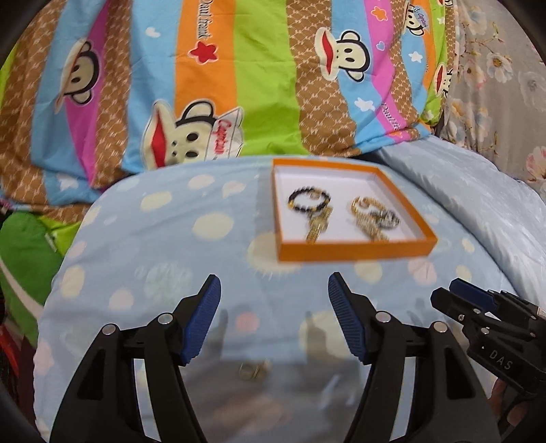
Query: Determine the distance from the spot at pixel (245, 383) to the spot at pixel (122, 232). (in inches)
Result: 9
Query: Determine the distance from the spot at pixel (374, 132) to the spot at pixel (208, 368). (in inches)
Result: 24
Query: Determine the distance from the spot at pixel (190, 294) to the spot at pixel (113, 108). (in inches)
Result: 19
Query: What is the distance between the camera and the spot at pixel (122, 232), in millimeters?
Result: 223
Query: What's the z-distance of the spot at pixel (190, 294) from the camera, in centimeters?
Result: 17
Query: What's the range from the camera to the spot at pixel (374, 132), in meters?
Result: 0.48
